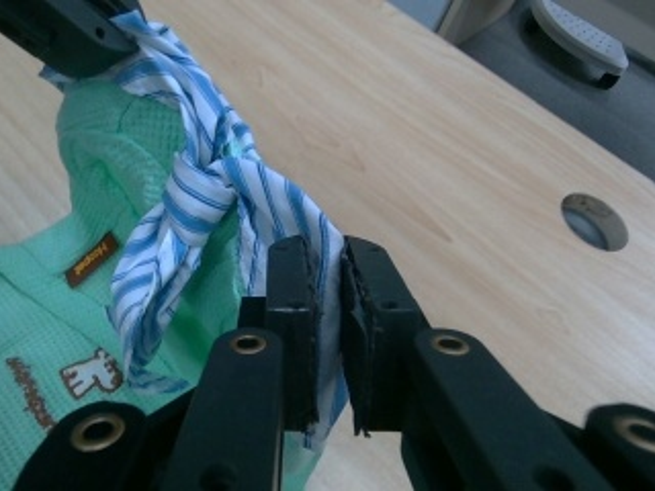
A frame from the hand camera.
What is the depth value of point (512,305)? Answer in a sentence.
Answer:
In this image, the depth of point (512,305) is roughly 269 mm.
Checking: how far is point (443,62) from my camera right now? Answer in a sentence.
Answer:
The distance from the camera to point (443,62) is 387 mm.
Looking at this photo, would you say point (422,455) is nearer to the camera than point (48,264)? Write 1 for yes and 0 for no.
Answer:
1
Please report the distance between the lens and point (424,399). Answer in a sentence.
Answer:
Point (424,399) is at a depth of 65 mm.
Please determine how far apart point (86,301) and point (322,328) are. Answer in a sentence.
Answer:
Taking depth into account, point (86,301) and point (322,328) are 157 mm apart.
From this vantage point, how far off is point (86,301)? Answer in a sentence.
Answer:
In this image, the depth of point (86,301) is roughly 200 mm.
